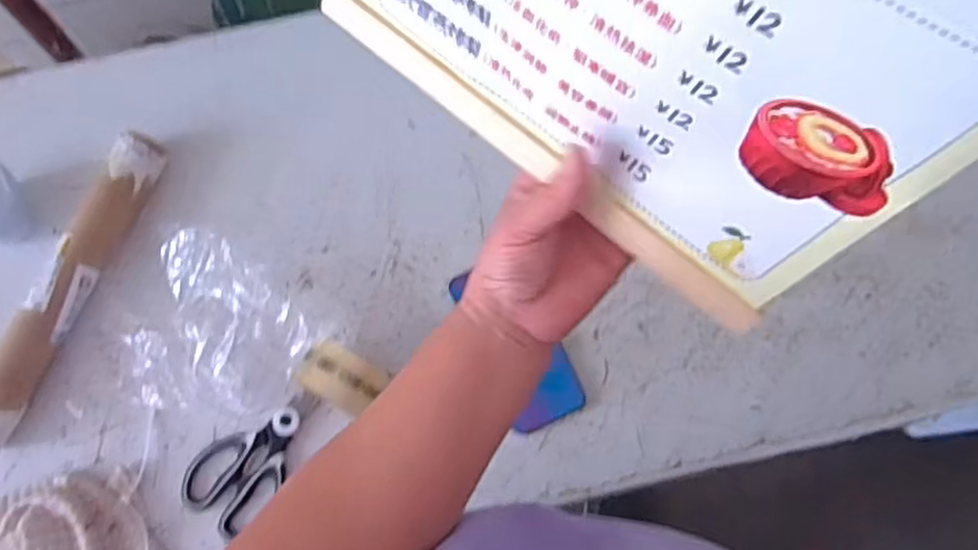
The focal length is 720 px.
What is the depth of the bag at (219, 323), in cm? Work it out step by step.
Endpoints: (224, 237), (157, 409)
Actual size ≈ 17.4 cm
Size in the image = √((224 − 157)² + (409 − 237)²) = 185 px
Distance from the camera = focal length × actual size / size in the image = 720 × 17.4 / 185 = 67.7 cm
